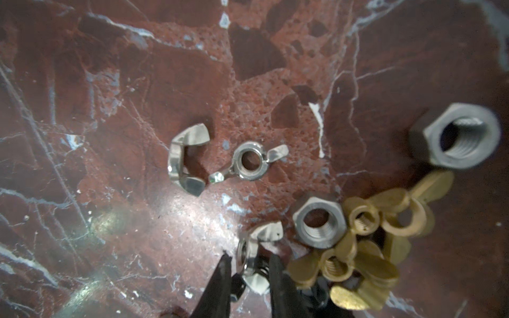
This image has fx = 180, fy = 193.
The side-to-side move that centers the gripper on the marble at (x=115, y=72) is seventy-six millimetres left.
To face the marble at (x=115, y=72) head-on, the arm should shift in its camera frame up.
The silver nut at (x=455, y=156) sits one hundred four millimetres from the gripper's fingertips.
To be level with the marble at (x=115, y=72), the gripper must still advance fifty-six millimetres.
